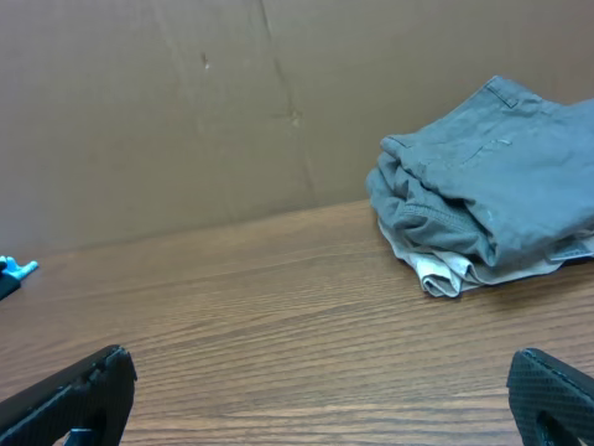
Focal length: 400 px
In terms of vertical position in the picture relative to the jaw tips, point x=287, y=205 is further up.
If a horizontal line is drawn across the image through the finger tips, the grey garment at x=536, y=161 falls above it.
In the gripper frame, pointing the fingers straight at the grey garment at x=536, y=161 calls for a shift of 212 mm to the right and 40 mm down.
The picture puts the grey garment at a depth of 397 mm.
